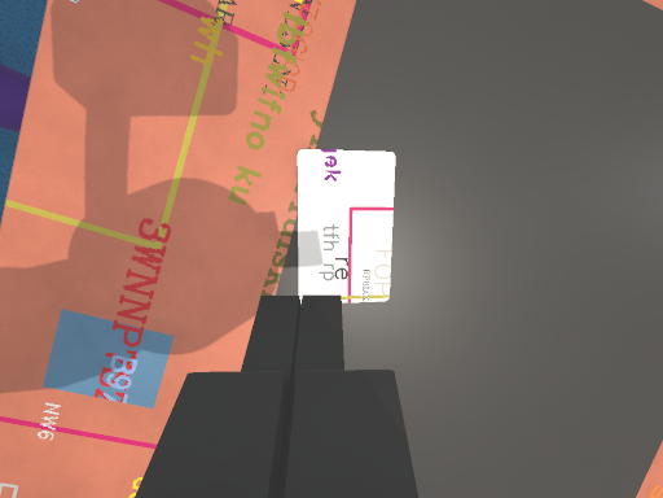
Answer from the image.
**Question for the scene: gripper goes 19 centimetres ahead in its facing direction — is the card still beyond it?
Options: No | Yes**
No

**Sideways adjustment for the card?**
1.7 centimetres right

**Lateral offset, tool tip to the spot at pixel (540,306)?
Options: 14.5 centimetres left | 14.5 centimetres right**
14.5 centimetres right

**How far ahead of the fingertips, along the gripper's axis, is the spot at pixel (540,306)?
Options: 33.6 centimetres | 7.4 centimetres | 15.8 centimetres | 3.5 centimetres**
7.4 centimetres

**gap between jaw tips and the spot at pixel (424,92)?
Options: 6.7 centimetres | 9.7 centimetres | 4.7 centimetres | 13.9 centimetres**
13.9 centimetres

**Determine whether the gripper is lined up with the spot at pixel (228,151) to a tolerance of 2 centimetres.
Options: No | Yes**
No

